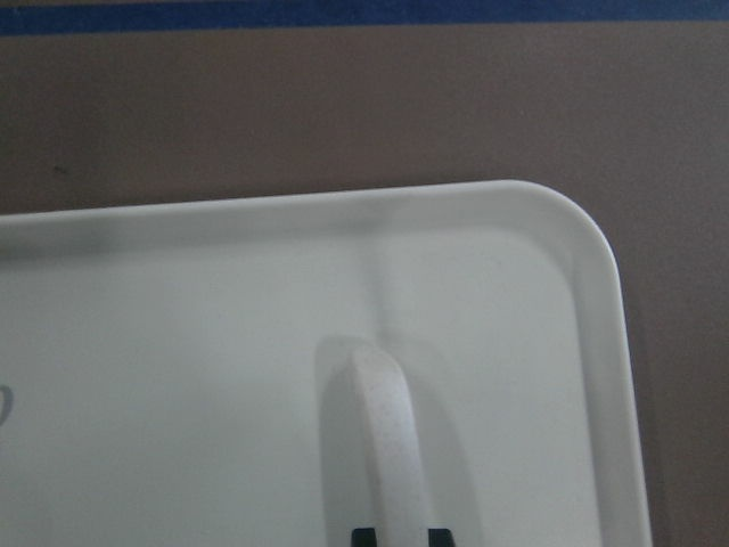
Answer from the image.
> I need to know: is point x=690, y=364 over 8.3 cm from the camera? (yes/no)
Yes
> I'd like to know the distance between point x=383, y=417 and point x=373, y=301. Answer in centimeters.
That's roughly 4.0 cm.
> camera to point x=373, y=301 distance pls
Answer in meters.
It's about 0.167 m away.
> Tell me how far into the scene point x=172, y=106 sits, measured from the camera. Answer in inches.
It's roughly 6.8 in from the lens.
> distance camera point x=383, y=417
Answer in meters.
Close to 0.140 m.
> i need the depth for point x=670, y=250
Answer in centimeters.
17.7 cm or so.
